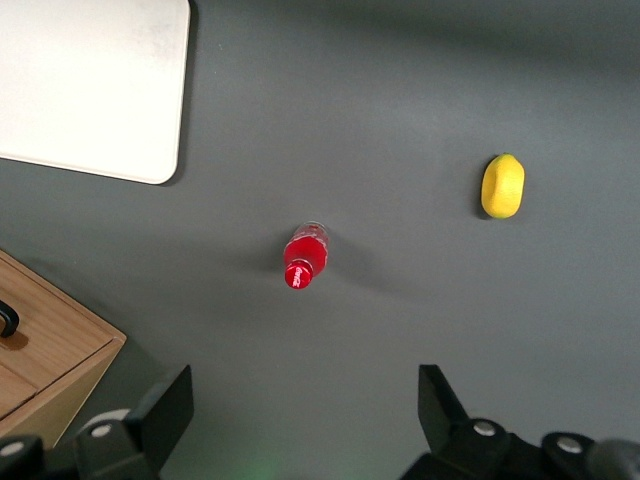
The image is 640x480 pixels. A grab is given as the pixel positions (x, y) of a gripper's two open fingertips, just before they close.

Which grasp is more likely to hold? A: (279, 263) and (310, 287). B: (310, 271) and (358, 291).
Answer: A

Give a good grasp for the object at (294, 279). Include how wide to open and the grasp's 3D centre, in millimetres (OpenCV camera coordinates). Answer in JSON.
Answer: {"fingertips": [[267, 263], [335, 263]], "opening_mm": 74, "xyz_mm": [-25, 25, 416]}

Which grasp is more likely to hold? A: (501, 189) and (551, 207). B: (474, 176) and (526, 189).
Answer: B

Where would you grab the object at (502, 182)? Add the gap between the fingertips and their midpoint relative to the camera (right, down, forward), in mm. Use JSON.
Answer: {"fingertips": [[469, 196], [532, 173]], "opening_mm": 88, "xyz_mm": [240, -76, 524]}

